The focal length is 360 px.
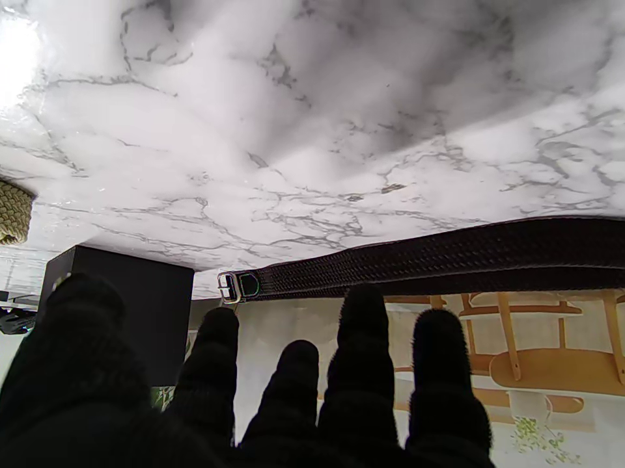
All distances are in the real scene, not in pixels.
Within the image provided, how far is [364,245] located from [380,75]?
8.24 inches

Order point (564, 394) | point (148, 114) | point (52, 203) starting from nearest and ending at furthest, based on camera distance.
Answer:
1. point (148, 114)
2. point (52, 203)
3. point (564, 394)

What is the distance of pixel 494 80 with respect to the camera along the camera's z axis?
0.132m

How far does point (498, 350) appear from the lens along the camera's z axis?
0.574m

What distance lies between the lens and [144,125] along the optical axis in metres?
0.152

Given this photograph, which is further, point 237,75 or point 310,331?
point 310,331

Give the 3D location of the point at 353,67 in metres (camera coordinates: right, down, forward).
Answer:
(0.013, -0.056, 0.124)

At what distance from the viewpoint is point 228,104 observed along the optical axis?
0.460ft

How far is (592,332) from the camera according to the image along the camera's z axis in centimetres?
54.0

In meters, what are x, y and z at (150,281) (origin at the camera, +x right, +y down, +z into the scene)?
(-0.193, 0.056, 0.402)

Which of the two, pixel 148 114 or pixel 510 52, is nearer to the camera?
pixel 510 52

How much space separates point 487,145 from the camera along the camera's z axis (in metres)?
0.172

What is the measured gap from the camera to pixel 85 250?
35.3 centimetres

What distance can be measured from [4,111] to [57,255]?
316mm

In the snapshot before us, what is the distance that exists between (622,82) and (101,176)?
0.239m

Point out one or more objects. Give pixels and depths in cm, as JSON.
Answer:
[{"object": "black belt", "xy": [478, 251], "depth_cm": 27.0}, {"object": "box", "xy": [159, 314], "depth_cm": 40.4}]

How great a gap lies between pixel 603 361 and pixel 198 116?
2.031ft

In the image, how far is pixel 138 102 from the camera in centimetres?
13.8
